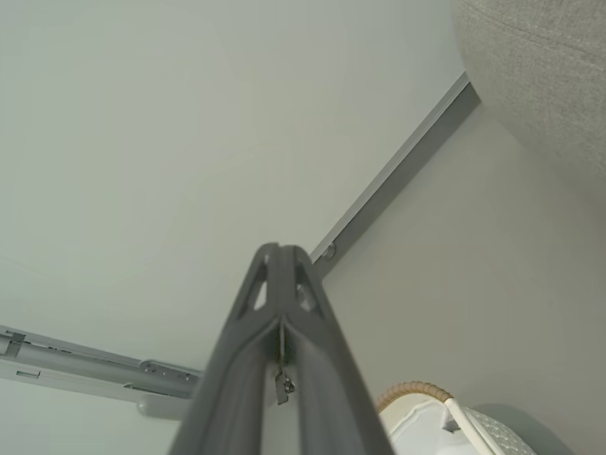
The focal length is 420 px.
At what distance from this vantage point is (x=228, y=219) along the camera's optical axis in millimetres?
703

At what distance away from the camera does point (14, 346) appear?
70.0 centimetres

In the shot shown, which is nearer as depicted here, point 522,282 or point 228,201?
point 522,282

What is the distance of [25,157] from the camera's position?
0.561m

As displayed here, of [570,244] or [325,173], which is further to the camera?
[325,173]

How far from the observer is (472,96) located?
714mm

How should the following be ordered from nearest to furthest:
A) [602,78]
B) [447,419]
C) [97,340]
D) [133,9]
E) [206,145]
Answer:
1. [602,78]
2. [447,419]
3. [133,9]
4. [206,145]
5. [97,340]

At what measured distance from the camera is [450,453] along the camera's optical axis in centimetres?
46.1

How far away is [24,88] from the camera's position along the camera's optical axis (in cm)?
50.7

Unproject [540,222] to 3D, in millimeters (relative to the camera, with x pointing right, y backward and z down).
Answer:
(297, -546, -6)

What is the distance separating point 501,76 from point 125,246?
1.994ft

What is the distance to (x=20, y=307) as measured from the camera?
0.717 metres

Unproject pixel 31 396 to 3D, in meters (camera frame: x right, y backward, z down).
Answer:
(-0.440, -0.640, 0.277)

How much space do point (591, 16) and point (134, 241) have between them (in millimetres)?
657

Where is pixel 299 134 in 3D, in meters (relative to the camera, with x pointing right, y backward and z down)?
(-0.005, -0.639, -0.142)

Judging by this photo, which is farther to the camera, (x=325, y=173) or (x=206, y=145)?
(x=325, y=173)

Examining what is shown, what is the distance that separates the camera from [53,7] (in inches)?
18.30

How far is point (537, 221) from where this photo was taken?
549 millimetres

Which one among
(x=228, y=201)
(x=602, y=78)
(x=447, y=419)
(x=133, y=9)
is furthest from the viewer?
(x=228, y=201)

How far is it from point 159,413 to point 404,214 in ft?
1.891

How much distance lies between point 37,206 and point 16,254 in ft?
0.363

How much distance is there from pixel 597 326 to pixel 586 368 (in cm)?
4.5

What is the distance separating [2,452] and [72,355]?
24.0cm
